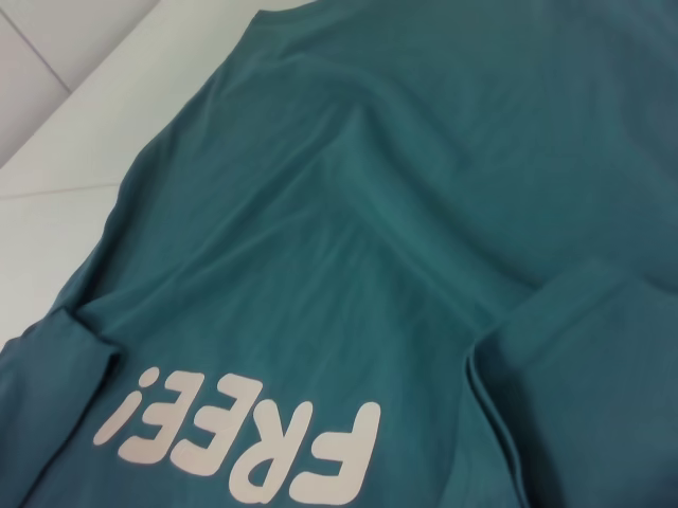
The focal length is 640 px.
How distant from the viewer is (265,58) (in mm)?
617

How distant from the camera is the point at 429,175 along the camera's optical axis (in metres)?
0.377

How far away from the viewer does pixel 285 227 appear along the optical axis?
411mm

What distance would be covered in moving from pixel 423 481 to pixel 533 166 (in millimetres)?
178

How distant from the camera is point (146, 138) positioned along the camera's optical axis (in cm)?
64.7

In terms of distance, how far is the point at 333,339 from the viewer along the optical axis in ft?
1.058

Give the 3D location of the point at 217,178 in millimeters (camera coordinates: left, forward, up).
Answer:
(100, 506, 62)

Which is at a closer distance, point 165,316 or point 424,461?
point 424,461

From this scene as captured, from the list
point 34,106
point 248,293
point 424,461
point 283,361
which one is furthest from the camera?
point 34,106

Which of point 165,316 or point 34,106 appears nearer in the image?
point 165,316

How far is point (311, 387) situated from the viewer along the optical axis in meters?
0.307

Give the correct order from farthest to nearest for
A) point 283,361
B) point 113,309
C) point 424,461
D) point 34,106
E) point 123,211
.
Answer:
1. point 34,106
2. point 123,211
3. point 113,309
4. point 283,361
5. point 424,461

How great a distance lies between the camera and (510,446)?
0.238 m

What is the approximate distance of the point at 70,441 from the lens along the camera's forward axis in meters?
0.365

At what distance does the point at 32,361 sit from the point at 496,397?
0.311 m

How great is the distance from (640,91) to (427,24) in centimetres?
21.8

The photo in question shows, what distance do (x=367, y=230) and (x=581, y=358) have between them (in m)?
0.152

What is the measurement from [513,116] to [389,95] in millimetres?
113

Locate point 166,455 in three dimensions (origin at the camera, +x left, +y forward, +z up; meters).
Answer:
(0.089, 0.323, -0.099)

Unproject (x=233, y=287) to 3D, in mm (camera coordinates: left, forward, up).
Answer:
(68, 393, -19)

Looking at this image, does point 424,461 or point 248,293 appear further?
point 248,293

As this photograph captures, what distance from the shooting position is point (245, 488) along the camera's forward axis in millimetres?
286

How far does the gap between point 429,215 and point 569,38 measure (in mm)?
161
